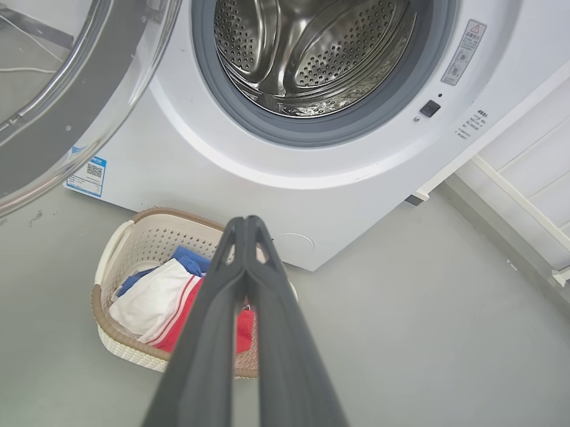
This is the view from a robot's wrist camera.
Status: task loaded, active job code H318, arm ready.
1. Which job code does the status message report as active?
The active job code is H318.
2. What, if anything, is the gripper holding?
Nothing clearly visible
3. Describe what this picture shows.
A gripper reaches over a basket of red, white and blue laundry on a grey floor, in front of a white washing machine with its door open.
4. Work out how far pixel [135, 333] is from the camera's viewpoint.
0.445 m
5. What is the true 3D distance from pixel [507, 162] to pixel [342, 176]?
1.698 m
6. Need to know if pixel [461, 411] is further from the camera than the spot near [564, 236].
No
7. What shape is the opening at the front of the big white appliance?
Round
